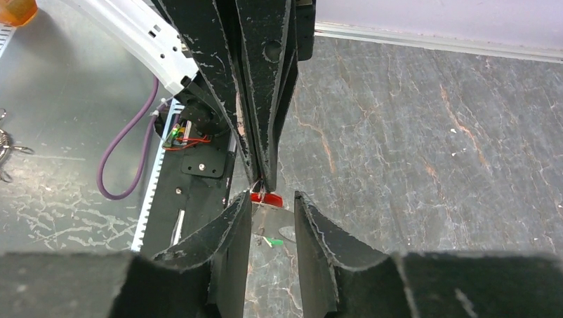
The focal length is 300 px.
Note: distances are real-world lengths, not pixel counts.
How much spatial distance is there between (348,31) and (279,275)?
50.5 centimetres

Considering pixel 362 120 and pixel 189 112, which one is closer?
pixel 189 112

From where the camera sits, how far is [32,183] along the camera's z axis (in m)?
0.472

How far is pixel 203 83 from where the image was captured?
15.26 inches

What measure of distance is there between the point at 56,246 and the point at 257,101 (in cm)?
47.0

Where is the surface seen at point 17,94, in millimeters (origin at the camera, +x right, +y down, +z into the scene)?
(-470, -114, 528)

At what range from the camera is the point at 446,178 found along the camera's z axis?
0.516 metres

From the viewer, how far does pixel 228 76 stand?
13.3 centimetres

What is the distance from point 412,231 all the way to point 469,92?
1.001ft

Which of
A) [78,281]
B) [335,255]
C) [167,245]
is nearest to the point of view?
[78,281]

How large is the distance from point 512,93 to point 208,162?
0.585m

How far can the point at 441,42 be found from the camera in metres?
0.633

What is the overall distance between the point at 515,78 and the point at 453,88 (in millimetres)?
134

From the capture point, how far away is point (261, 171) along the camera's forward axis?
0.163 metres

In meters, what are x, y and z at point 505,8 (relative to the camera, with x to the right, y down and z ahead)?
(0.443, -0.298, 0.608)

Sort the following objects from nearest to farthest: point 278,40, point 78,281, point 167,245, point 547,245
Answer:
point 78,281 → point 278,40 → point 167,245 → point 547,245

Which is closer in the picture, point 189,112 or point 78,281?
point 78,281

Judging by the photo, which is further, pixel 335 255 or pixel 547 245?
pixel 547 245

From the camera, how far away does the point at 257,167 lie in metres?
0.160

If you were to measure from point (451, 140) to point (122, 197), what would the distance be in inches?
21.92

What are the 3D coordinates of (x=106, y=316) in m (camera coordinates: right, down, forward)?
(-0.018, 0.016, 0.030)

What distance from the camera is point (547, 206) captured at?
1.663 ft

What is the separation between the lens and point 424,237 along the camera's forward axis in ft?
1.568
